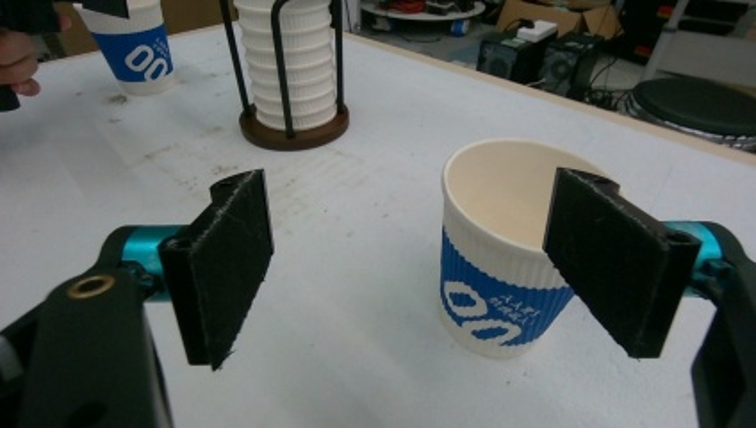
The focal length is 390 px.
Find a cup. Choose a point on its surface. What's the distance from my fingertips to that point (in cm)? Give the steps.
Where the fingertips would meet: pixel (408, 235), depth ≈ 11.2 cm
Cup: pixel (505, 289), depth ≈ 15.4 cm
Forward = object depth - fingertip depth = 15.4 - 11.2 = 4.2 cm
Right of the fingertips ≈ 4.2 cm
Down from the fingertips ≈ 2.4 cm
Straight-line distance = √(forward² + right² + down²) = √(4.2² + 4.2² + 2.4²) = 6.4 cm
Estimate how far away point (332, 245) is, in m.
0.262
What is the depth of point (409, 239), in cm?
26.7
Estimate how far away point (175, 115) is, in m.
0.402
